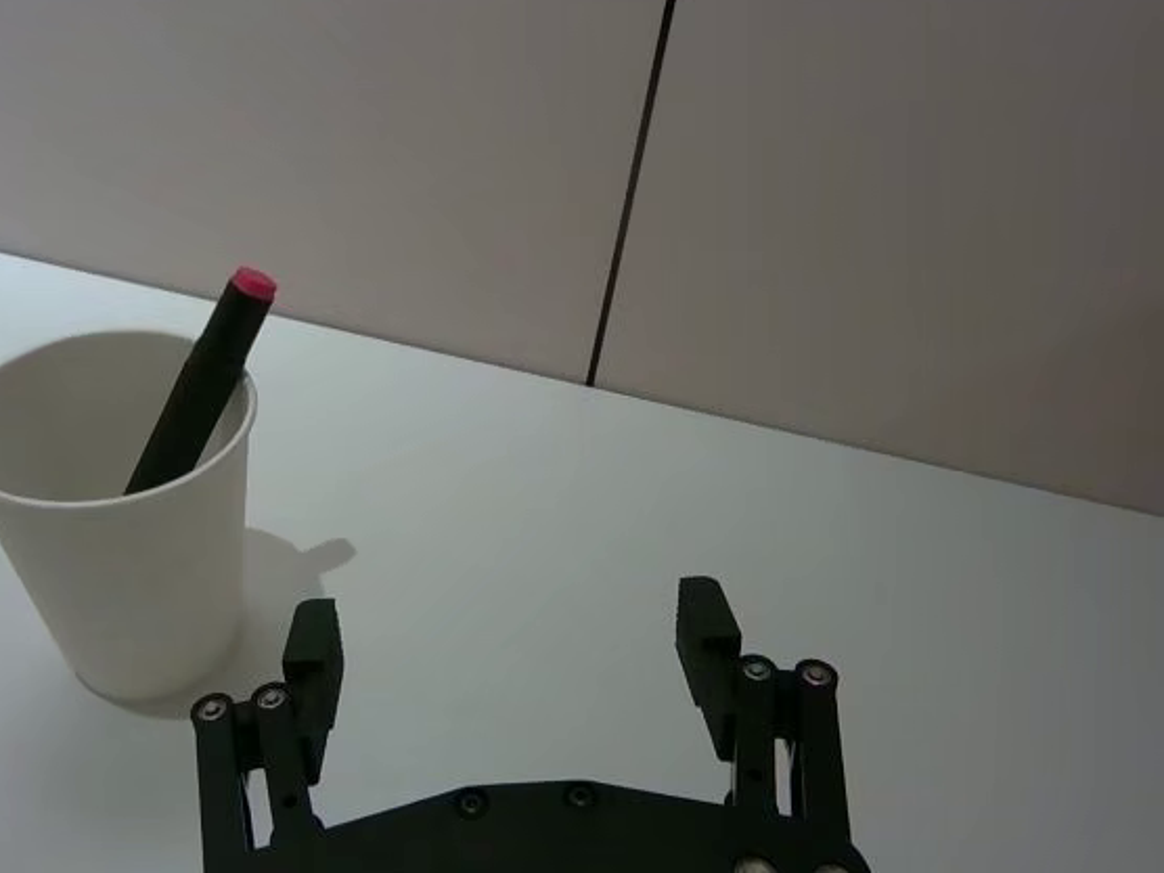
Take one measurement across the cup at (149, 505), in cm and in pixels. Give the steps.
Actual size ≈ 13.3 cm
Endpoints: (50, 343), (232, 641)
Size in pixels = sqrt((232 - 50)^2 + (641 - 343)^2) = 349 px
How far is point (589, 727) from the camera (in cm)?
32.3
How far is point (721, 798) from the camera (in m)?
0.30
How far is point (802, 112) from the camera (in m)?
0.37
